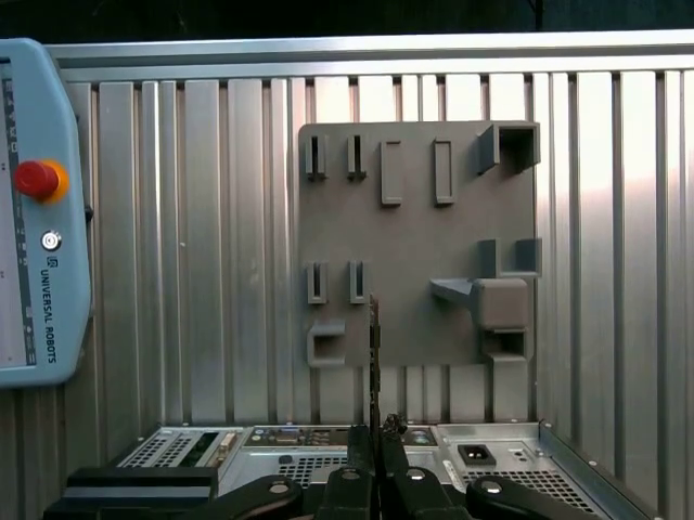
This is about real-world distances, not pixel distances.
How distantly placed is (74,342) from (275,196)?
211 mm

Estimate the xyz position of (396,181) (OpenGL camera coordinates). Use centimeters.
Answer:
(4.4, 7.3, -37.2)

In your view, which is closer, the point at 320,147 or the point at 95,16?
the point at 320,147

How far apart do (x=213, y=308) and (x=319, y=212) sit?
0.129m

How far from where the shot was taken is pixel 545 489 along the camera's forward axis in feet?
0.973

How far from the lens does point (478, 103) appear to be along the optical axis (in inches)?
15.13

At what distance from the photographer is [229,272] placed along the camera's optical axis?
1.272 ft

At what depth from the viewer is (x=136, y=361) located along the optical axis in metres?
0.390

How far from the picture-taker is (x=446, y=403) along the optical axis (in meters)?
0.389

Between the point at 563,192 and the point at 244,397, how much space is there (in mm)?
341

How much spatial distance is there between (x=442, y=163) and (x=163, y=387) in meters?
0.321

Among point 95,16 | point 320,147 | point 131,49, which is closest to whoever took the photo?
point 320,147

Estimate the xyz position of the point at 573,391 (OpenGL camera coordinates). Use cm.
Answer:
(20.5, -11.4, -38.4)

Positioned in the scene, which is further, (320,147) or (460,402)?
(460,402)

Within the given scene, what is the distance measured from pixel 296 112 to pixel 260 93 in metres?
0.037

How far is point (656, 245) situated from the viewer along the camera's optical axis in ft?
1.254

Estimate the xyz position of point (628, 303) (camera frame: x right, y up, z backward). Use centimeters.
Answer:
(25.4, -3.4, -38.2)

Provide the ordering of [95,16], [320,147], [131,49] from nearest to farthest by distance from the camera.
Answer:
1. [320,147]
2. [131,49]
3. [95,16]

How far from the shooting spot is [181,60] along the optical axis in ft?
1.272

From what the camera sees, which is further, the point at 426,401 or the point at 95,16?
the point at 95,16

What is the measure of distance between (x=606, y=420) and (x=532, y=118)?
0.282 meters

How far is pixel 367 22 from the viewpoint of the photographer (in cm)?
121.3

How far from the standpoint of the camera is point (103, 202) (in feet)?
1.274
